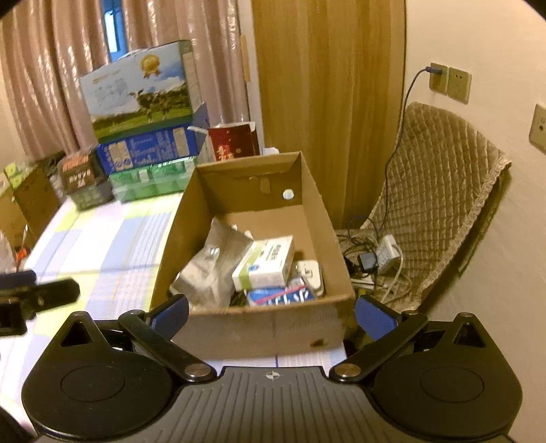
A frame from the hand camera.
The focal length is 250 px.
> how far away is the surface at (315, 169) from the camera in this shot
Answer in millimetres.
889 mm.
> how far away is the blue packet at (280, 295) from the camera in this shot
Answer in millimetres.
325 mm.
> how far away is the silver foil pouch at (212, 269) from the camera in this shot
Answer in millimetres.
333 mm.
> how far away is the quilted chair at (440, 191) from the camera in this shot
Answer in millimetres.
575 mm.
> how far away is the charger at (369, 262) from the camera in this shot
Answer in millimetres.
782 mm.
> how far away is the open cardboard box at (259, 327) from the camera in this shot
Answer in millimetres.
261 mm.
